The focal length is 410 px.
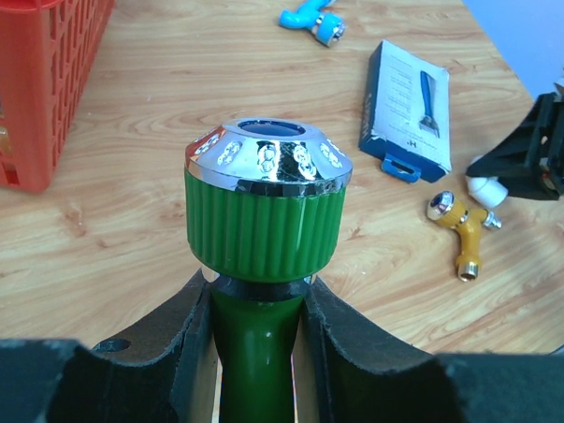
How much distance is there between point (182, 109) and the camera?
1.427 ft

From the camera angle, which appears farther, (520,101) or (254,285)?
(520,101)

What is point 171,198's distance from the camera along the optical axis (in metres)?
0.382

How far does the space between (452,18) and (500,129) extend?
25.8 centimetres

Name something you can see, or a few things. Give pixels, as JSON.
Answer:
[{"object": "green water faucet", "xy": [265, 225]}]

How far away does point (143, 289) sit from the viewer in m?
0.334

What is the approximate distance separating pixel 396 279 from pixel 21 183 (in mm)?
367

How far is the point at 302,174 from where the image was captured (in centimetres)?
8.0

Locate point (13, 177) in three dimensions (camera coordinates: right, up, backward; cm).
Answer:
(-21.1, 2.7, -30.6)

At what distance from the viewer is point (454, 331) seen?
440 millimetres

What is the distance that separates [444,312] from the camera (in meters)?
0.447

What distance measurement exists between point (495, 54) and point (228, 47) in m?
0.540

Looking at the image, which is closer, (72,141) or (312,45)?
(72,141)

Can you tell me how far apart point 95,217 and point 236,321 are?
0.963ft

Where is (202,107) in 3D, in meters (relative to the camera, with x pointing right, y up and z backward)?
(-0.089, 0.116, -0.447)

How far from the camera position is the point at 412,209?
501 millimetres

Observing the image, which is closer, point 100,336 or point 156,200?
point 100,336

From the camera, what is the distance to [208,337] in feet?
0.319
